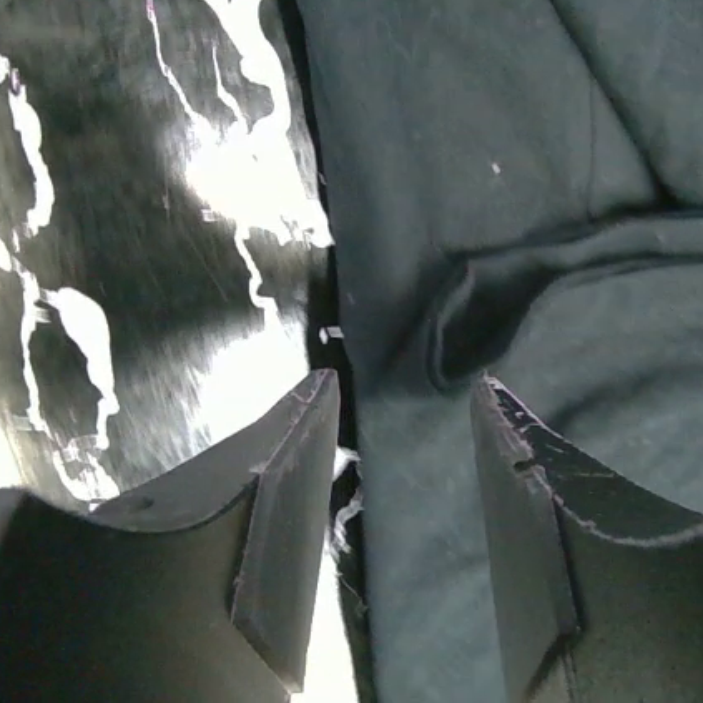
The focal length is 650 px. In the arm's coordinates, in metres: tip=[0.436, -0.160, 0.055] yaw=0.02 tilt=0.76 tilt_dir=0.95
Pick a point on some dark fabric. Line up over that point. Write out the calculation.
Dark fabric: at (615, 128)
Going straight down, the gripper lands at: (348, 353)
Error right in the picture ≈ 0.091 m
Error up in the picture ≈ 0.059 m
Picture right, in the arm's axes = (cos(yaw), sin(yaw)) = (cos(0.02), sin(0.02)) = (1.000, 0.020)
Picture up, in the arm's axes = (-sin(yaw), cos(yaw)) = (-0.020, 1.000)
Move = error right × picture right + error up × picture up = 0.091 × (1.000, 0.020) + 0.059 × (-0.020, 1.000) = (0.090, 0.061) m
New position = tip + move = (0.436, -0.160) + (0.090, 0.061) = (0.526, -0.099) m
Distance to move = √(0.090² + 0.061²) = 0.109 m
Lined up before moving (within 0.02 m)? 0.109 ≥ 0.02, so no
